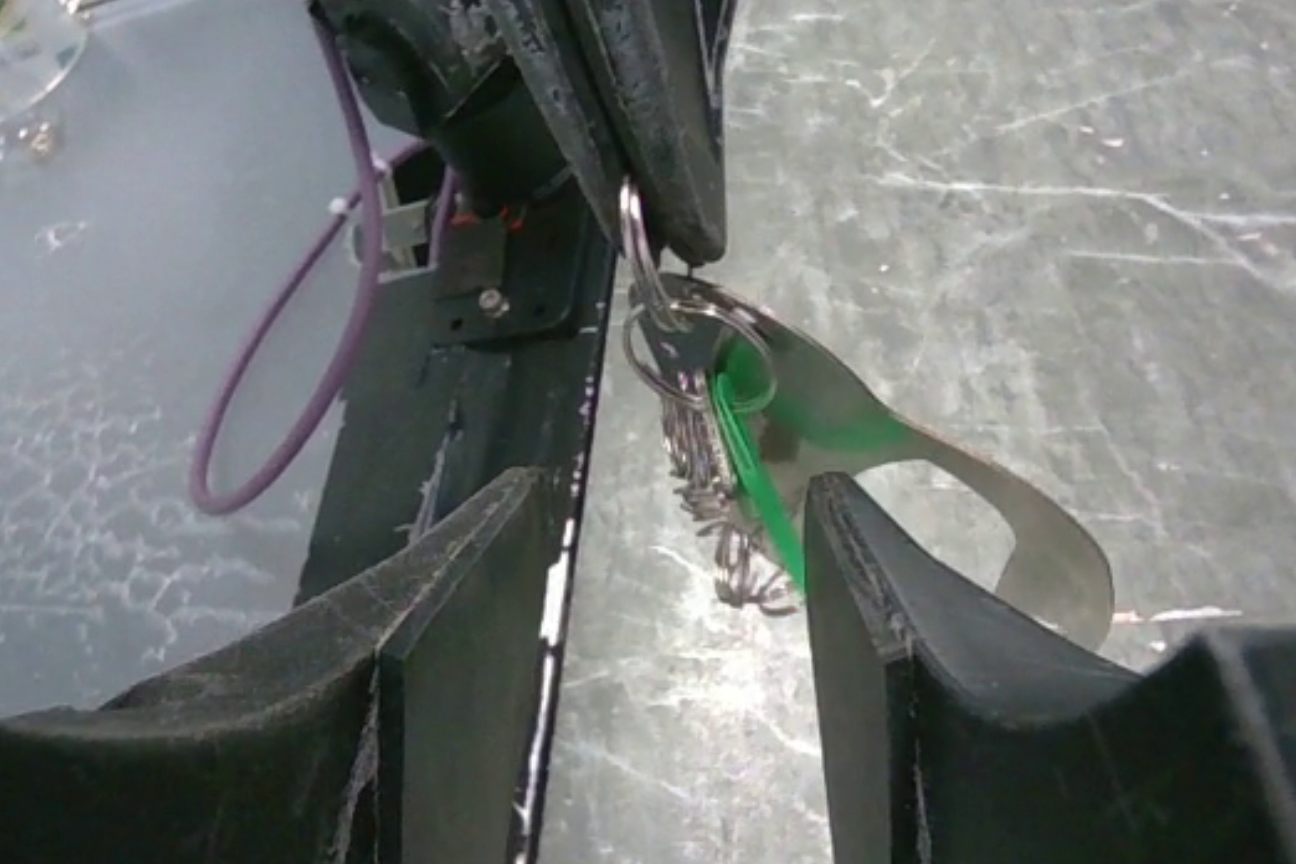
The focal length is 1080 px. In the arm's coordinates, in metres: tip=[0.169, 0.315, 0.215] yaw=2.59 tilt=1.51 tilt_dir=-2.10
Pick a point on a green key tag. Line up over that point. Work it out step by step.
Green key tag: at (726, 396)
Going straight down, the gripper lands at: (928, 835)
Offset right in the picture ≈ 0.008 m, ignoring height (the point only appears left of the landing spot because of the viewpoint)
Offset up in the picture ≈ 0.014 m
Picture right, in the arm's axes = (cos(yaw), sin(yaw)) = (cos(2.59), sin(2.59)) = (-0.852, 0.524)
Picture up, in the arm's axes = (-sin(yaw), cos(yaw)) = (-0.524, -0.852)
Move = offset right * picture right + offset up * picture up = 0.008 * (-0.852, 0.524) + 0.014 * (-0.524, -0.852) = (-0.014, -0.008) m
New position = tip + move = (0.169, 0.315) + (-0.014, -0.008) = (0.155, 0.307) m
Distance to move = sqrt((-0.014)^2 + (-0.008)^2) = 0.016 m
Lined up already (within 0.02 m)? 0.016 < 0.02, so yes
